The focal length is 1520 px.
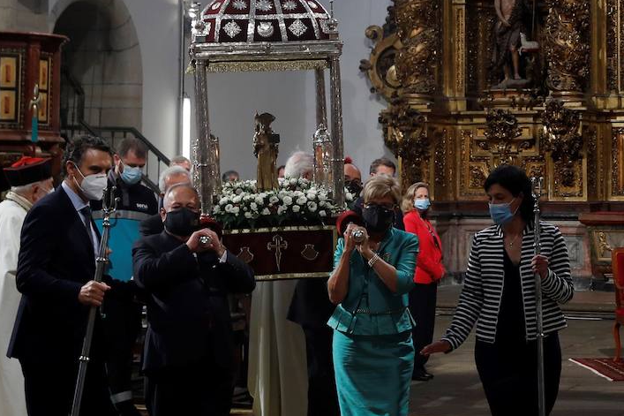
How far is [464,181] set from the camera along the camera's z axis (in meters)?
19.3

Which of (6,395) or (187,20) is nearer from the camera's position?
(6,395)

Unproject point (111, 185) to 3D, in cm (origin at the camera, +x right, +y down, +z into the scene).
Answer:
(-92, -11, 708)

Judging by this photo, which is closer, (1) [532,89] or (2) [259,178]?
(2) [259,178]

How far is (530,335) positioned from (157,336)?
63.2 inches

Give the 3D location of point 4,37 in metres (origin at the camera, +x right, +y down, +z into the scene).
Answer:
(-2.88, -1.60, 14.47)

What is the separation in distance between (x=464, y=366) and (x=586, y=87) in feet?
23.4

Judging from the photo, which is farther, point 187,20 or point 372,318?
point 187,20

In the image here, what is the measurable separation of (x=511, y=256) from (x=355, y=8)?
14.4 m

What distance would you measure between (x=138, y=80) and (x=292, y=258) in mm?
9428

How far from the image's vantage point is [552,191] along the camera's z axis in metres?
18.6

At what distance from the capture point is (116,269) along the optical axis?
8.88m

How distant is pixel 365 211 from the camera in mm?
6865

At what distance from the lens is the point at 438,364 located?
12561 millimetres

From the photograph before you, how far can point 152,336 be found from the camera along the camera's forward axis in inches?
256

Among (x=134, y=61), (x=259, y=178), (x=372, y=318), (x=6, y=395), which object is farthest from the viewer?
(x=134, y=61)

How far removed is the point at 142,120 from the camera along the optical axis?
17.7 metres

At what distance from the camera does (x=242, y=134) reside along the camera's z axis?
61.5 feet

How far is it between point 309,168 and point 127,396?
176 centimetres

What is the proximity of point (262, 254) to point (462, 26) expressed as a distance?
1131cm

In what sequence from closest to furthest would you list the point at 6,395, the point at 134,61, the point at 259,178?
the point at 6,395 < the point at 259,178 < the point at 134,61

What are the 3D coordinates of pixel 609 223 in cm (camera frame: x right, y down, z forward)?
(335, 18, 1694)

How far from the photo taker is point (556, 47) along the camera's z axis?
18428mm
